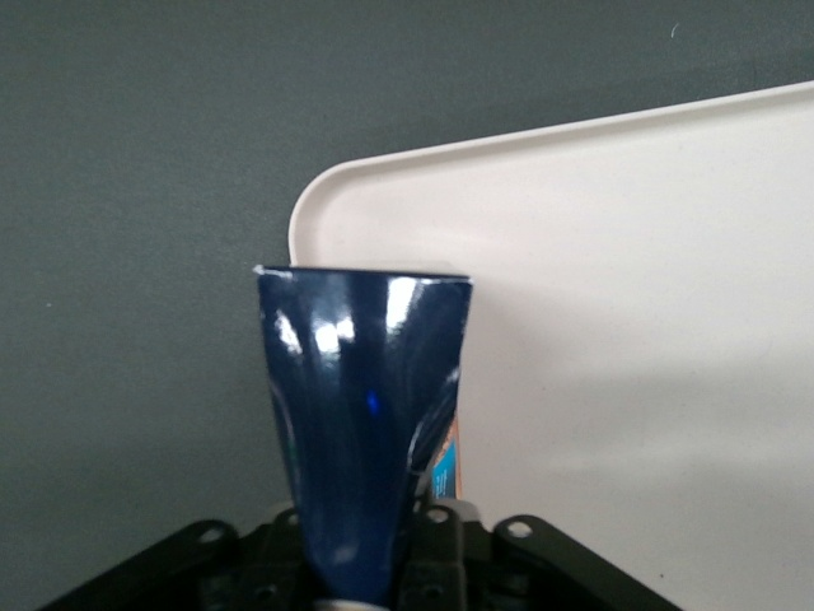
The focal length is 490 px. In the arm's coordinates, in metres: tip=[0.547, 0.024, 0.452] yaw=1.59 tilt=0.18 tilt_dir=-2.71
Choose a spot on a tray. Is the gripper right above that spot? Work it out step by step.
Tray: pixel (635, 320)
Spot straight below the gripper: (373, 470)
Offset right in the image ≈ 0.097 m
Offset up in the image ≈ 0.048 m
Image right, in the arm's axes = (cos(yaw), sin(yaw)) = (cos(1.59), sin(1.59)) = (-0.019, 1.000)
Image up, in the arm's axes = (-sin(yaw), cos(yaw)) = (-1.000, -0.019)
Move = offset right × image right + offset up × image up = 0.097 × (-0.019, 1.000) + 0.048 × (-1.000, -0.019) = (-0.050, 0.096) m
Goal = tip + move = (0.547, 0.024) + (-0.050, 0.096) = (0.497, 0.120) m
Length of the move = √((-0.050)² + 0.096²) = 0.108 m
Lined up (within 0.02 m)? 0.108 ≥ 0.02, so no
